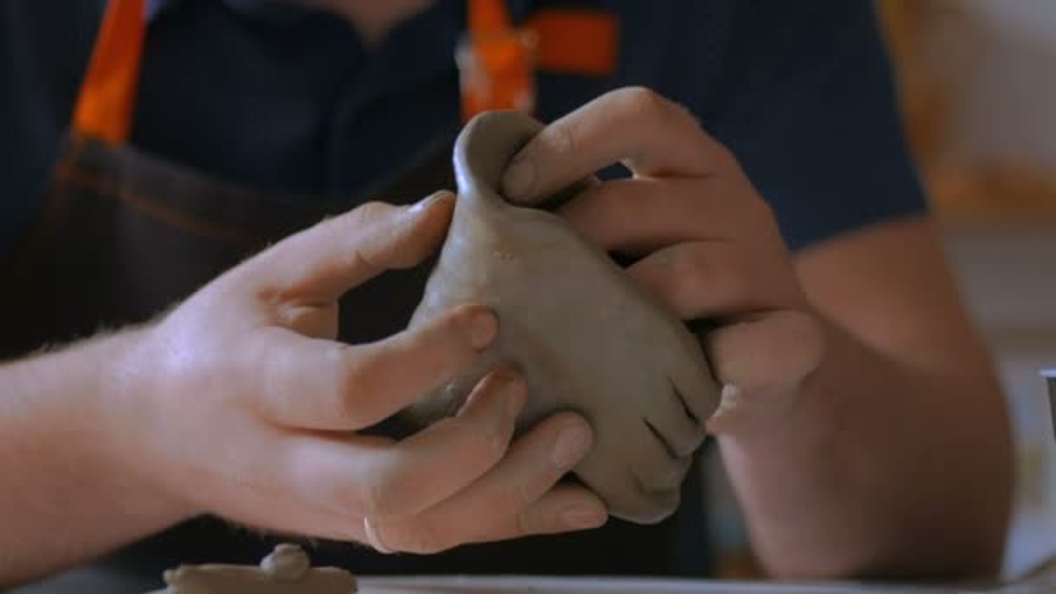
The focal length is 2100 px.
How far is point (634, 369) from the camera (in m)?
0.677
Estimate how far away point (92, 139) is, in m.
1.005
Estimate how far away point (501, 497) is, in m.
0.680
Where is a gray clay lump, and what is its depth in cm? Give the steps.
Position in the image: (570, 330)
Opposite edges: (455, 146), (678, 501)
Apparent size = √((678 − 455)² + (501 − 146)²) = 419 px
True size ≈ 13.5 cm
Depth = focal length × true size / apparent size = 2100 × 13.5 / 419 = 67.7 cm
